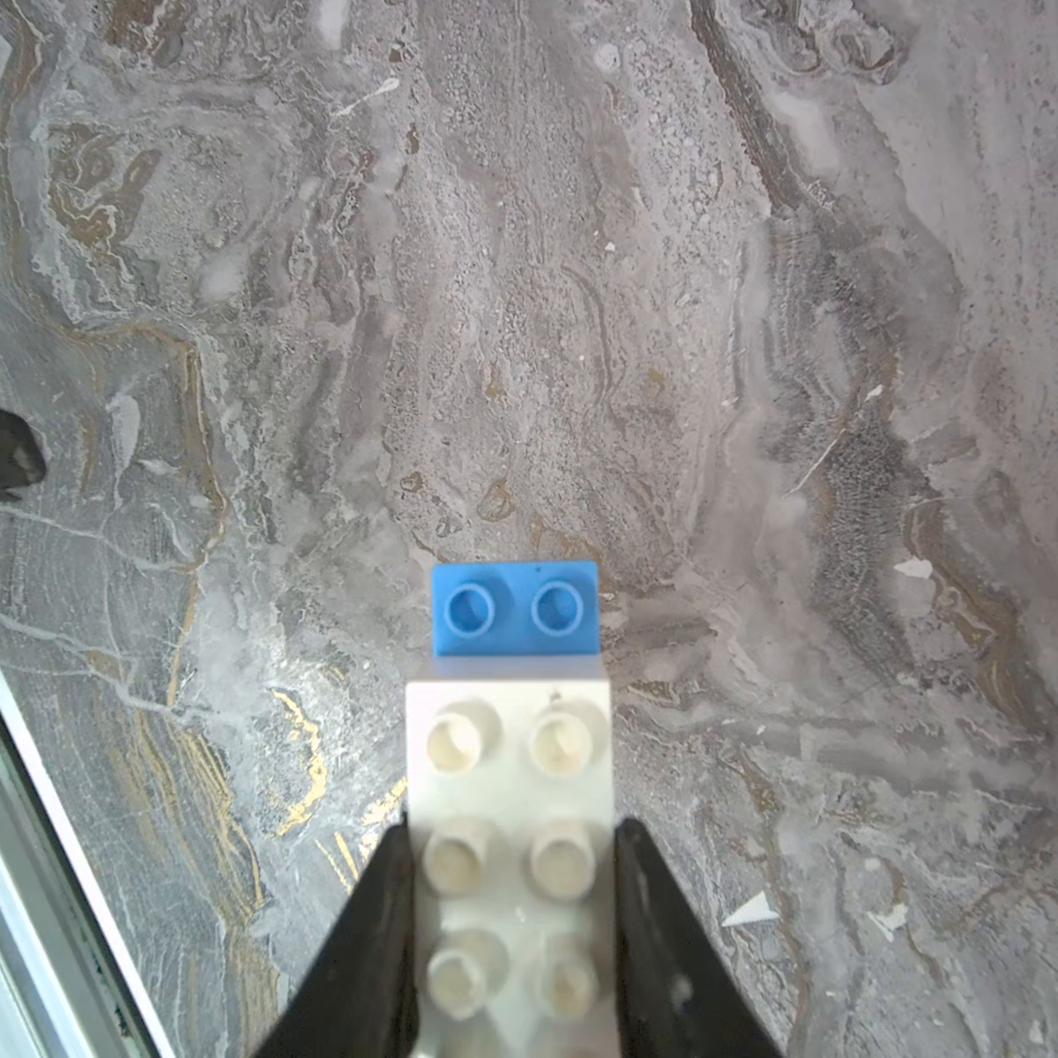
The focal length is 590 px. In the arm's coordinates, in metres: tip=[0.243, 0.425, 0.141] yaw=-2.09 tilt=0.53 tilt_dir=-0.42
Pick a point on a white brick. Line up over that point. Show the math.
White brick: pixel (510, 733)
Spot straight below the gripper: (522, 859)
Error right in the image ≈ -0.002 m
Error up in the image ≈ 0.020 m
Image right, in the arm's axes = (cos(yaw), sin(yaw)) = (cos(-2.09), sin(-2.09)) = (-0.496, -0.868)
Image up, in the arm's axes = (-sin(yaw), cos(yaw)) = (0.868, -0.496)
Move = error right × image right + error up × image up = -0.002 × (-0.496, -0.868) + 0.020 × (0.868, -0.496) = (0.018, -0.008) m
New position = tip + move = (0.243, 0.425) + (0.018, -0.008) = (0.261, 0.417) m
Length of the move = √(0.018² + (-0.008)²) = 0.01970 m
Lined up already (within 0.02 m)? 0.01970 < 0.02, so yes
